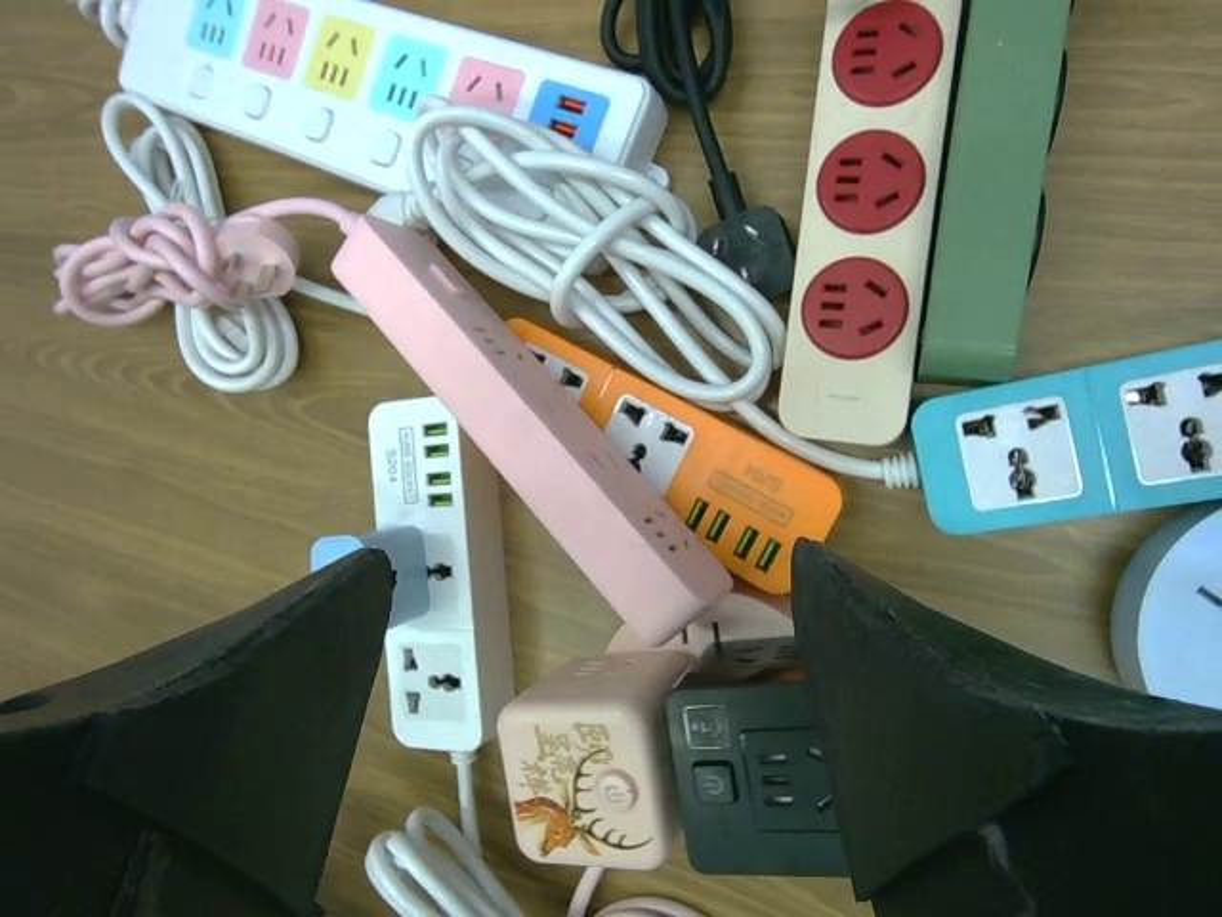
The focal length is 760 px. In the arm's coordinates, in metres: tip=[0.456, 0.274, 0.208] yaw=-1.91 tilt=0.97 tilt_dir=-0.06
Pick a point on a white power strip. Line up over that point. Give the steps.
White power strip: at (319, 81)
Spot straight below the gripper: (748, 529)
Error right in the picture ≈ -0.193 m
Error up in the picture ≈ 0.209 m
Picture right, in the arm's axes = (cos(yaw), sin(yaw)) = (cos(-1.91), sin(-1.91)) = (-0.333, -0.943)
Picture up, in the arm's axes = (-sin(yaw), cos(yaw)) = (0.943, -0.333)
Move = error right × picture right + error up × picture up = -0.193 × (-0.333, -0.943) + 0.209 × (0.943, -0.333) = (0.261, 0.112) m
Goal = tip + move = (0.456, 0.274) + (0.261, 0.112) = (0.717, 0.386) m
Distance to move = √(0.261² + 0.112²) = 0.284 m
Lined up already (within 0.02 m)? 0.284 ≥ 0.02, so no
